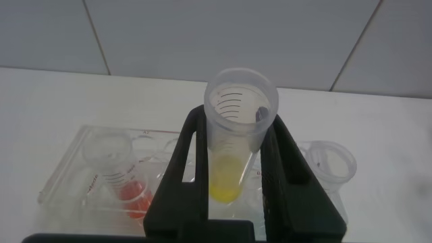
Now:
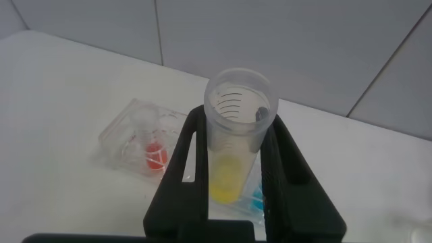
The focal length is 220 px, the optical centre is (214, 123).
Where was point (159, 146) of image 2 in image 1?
[140, 189]
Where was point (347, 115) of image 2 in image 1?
[331, 89]
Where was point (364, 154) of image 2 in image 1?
[362, 126]
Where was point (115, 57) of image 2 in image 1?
[43, 78]
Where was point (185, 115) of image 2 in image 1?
[156, 130]
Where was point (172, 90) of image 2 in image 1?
[130, 104]
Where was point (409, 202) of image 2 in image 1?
[423, 165]
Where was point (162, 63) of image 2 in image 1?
[108, 72]
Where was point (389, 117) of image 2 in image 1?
[371, 81]
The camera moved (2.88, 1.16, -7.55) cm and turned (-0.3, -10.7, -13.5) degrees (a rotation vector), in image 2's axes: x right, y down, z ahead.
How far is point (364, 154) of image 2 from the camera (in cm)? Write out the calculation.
Same point in image 1: (362, 126)
Lens distortion: small
Corrected for the turn = (362, 126) rotated by (0.3, 10.7, 13.5) degrees = (425, 171)
Disparity in x = 425 - 364 = 61 px
Pixels from centre = 425 - 214 = 211 px
Depth = (focal length * move right - pixels from centre * move ahead) / disparity = (220 * 2.88 - 211 * (-7.55)) / 61 = (633.6 - (-1593.05)) / 61 = 2226.65 / 61 = 36.5 cm
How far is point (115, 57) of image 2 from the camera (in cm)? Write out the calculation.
Same point in image 1: (43, 78)
Lens distortion: small
Corrected for the turn = (43, 78) rotated by (0.3, 10.7, 13.5) degrees = (114, 52)
Disparity in y = 52 - 57 = -5 px, too small to triangulate
Depth by eye ≈ 50.9 cm
